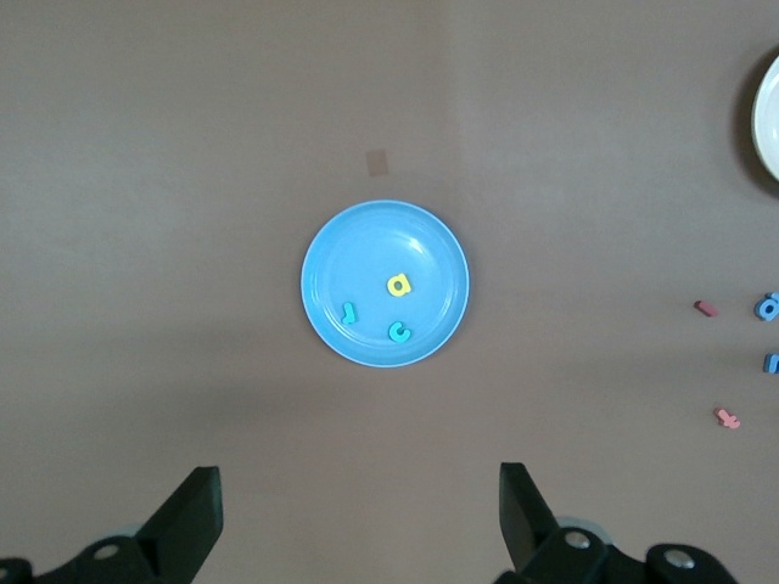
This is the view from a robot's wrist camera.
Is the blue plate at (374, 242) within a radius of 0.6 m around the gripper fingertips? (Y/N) Y.
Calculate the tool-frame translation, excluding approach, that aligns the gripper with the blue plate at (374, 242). Left by 0.013 m, then up by 0.092 m.
